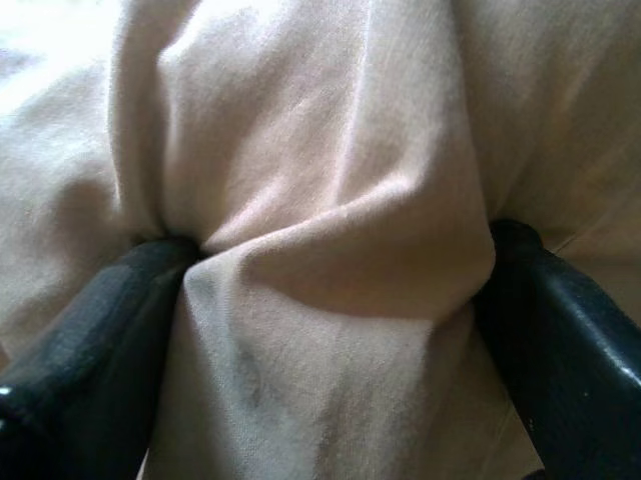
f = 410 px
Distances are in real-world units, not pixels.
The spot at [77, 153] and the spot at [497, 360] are 9.8 centimetres apart.
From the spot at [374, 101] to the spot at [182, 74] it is 3.7 centimetres.
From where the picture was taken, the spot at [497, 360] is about 8.1 centimetres away.
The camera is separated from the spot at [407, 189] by 6.1 centimetres.
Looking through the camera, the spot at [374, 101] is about 6.4 centimetres away.
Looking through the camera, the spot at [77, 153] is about 8.5 centimetres away.
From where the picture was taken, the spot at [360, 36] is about 6.7 centimetres away.
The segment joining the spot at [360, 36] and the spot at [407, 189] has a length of 2.8 centimetres.
